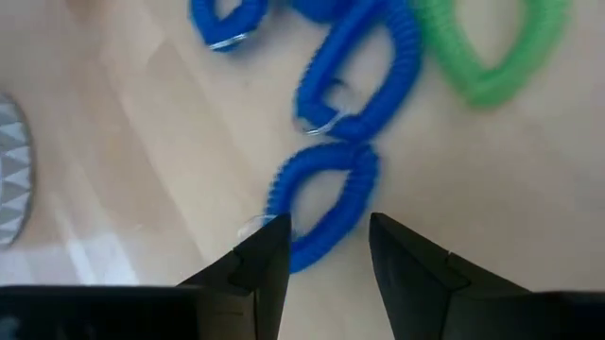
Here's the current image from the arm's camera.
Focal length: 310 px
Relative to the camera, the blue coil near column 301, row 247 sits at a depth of 4.7 inches.
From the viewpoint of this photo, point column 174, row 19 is 6.0 inches away.
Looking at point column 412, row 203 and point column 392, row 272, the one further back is point column 412, row 203.
